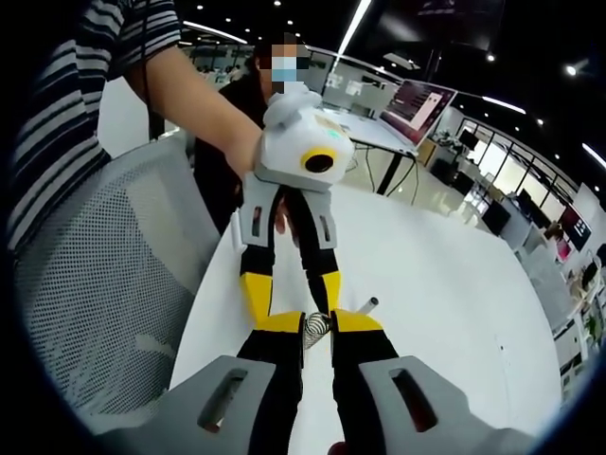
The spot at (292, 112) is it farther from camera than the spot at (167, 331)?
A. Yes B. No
B
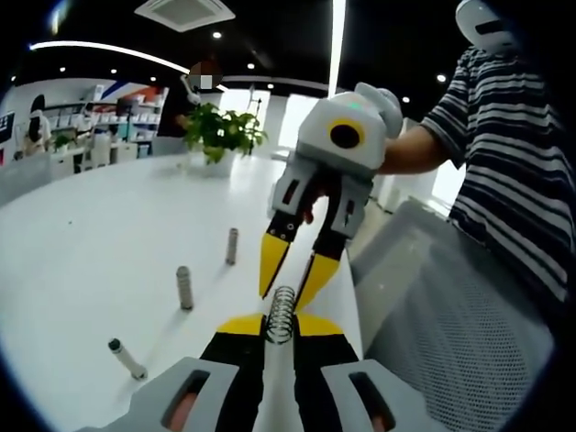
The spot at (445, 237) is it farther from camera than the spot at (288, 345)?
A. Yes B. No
A
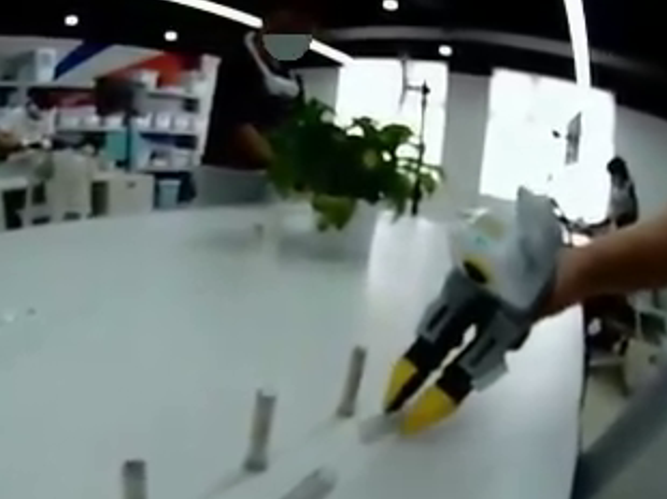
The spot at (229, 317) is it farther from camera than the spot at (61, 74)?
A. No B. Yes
A
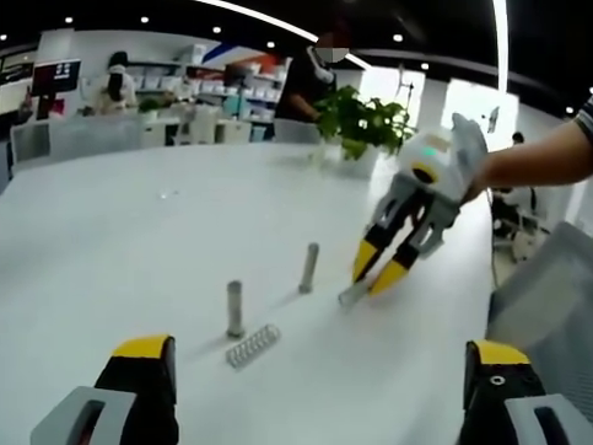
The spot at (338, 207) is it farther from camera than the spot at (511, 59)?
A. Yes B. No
B
